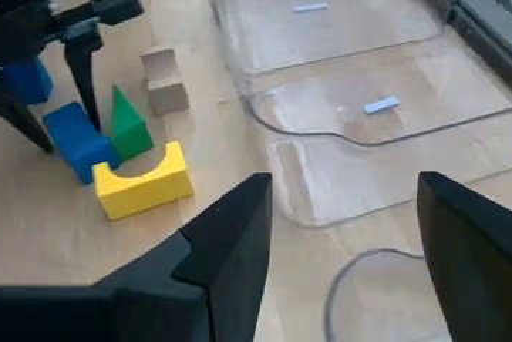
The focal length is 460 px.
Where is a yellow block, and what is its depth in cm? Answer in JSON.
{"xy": [130, 195], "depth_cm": 31.2}
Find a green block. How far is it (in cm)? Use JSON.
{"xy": [130, 137], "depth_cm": 35.1}
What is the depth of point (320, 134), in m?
0.371
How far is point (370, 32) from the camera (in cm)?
47.5
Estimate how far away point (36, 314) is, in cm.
3.6
